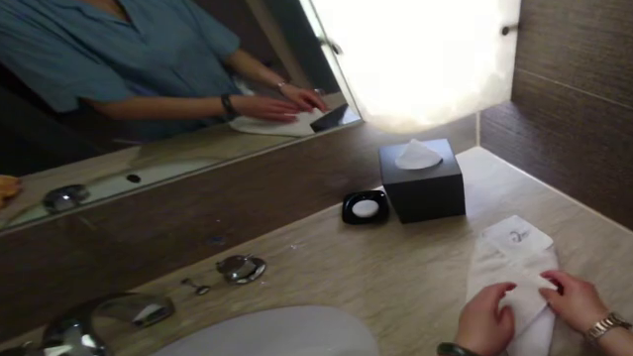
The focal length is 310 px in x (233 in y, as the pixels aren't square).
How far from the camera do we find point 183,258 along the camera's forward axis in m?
0.70

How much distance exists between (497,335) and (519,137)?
0.50 metres

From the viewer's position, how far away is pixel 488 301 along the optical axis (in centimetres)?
32.2

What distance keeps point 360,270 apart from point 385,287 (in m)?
0.06

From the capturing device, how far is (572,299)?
0.974ft

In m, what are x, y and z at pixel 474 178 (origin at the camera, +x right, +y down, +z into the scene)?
(0.330, -0.010, 0.658)

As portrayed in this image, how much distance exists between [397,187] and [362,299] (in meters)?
0.24

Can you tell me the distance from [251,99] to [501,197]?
0.70m

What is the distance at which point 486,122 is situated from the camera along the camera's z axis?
25.55 inches

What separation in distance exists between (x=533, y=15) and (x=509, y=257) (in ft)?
1.62

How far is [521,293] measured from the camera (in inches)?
14.89

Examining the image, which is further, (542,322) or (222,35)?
(222,35)

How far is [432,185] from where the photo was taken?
52.2 centimetres

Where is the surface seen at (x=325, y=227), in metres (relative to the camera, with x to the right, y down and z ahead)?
(0.014, 0.127, 0.668)

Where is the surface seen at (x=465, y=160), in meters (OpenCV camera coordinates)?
(0.332, -0.068, 0.714)

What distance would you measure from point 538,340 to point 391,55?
0.57 metres

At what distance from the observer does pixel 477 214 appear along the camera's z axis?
0.57m

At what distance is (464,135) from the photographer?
0.72m

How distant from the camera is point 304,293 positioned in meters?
0.57
